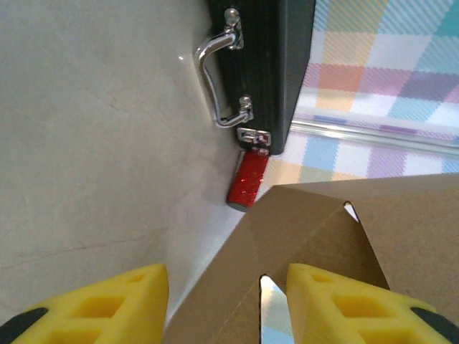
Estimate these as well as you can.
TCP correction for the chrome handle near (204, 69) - left: 1.8 centimeters and up: 4.7 centimeters
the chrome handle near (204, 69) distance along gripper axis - 18.1 centimeters
